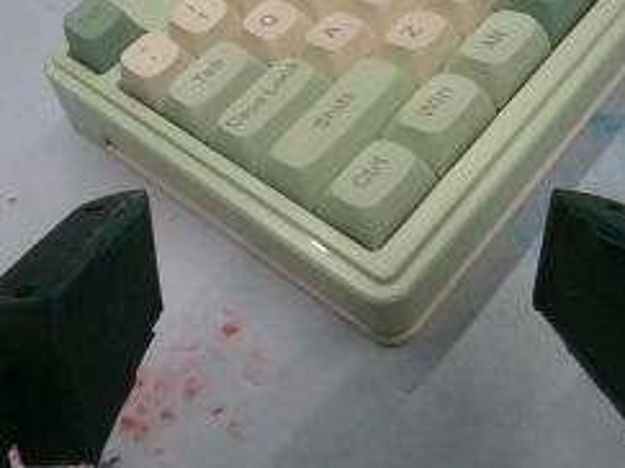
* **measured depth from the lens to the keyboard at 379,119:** 13.3 centimeters.
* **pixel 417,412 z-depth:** 11.9 centimeters.
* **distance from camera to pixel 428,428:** 11.7 centimeters.
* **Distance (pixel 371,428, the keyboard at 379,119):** 7.1 centimeters.
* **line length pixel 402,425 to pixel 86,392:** 6.9 centimeters.
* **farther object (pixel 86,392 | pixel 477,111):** Pixel 477,111.
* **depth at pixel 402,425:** 11.9 centimeters.
